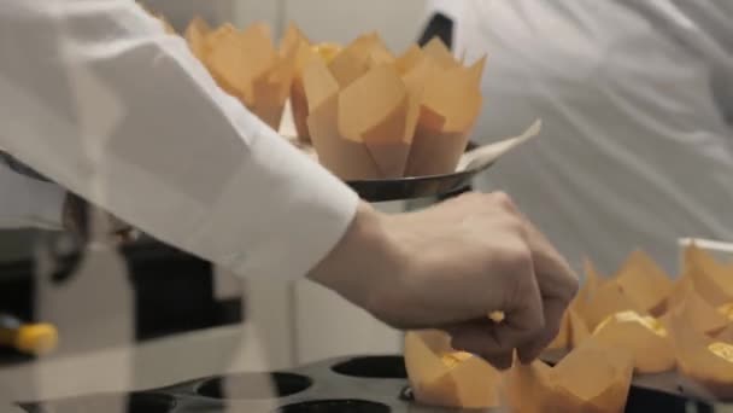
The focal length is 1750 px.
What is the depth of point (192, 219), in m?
0.686
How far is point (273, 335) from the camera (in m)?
0.857
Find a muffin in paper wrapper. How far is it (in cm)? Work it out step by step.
Pixel: (392, 109)
Endpoints: (310, 114), (479, 106)
Size in the image = sqrt((479 - 310)**2 + (114 - 106)**2) = 169 px
True size ~ 8.3 cm
Depth = focal length * true size / size in the image = 1750 * 8.3 / 169 = 85.9 cm
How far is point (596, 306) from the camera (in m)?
0.862
